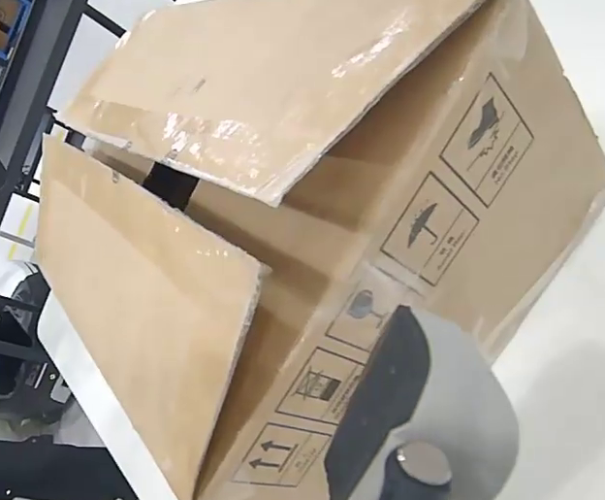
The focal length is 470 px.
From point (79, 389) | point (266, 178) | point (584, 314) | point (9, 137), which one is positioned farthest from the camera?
point (9, 137)

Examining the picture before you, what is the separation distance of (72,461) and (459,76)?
1.138m

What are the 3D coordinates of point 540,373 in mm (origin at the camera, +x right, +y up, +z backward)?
(127, -68, -291)

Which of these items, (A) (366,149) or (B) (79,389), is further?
(B) (79,389)

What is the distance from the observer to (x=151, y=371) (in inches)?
8.55

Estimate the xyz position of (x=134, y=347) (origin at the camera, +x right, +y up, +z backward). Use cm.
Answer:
(-8.7, -5.1, -22.9)

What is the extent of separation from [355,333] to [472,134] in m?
0.089

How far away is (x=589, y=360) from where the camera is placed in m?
0.279

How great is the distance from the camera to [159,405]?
0.210 meters

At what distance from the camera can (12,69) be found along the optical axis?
873 millimetres

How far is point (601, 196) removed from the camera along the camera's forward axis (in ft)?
0.969

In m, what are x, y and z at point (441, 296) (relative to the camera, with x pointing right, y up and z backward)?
(0.061, -0.022, -0.236)

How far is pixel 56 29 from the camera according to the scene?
2.484 ft

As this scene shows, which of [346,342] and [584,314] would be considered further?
[584,314]

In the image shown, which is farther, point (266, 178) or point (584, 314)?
point (584, 314)

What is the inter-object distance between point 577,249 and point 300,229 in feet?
0.583

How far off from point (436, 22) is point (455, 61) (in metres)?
0.016

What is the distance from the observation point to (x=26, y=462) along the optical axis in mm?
892

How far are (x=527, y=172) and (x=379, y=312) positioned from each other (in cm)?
9.3

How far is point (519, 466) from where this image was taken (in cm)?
28.0

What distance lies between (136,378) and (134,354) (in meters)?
0.012

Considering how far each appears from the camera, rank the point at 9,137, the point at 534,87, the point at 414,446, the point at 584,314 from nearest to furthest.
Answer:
the point at 414,446, the point at 534,87, the point at 584,314, the point at 9,137

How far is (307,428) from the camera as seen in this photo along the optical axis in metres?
0.216
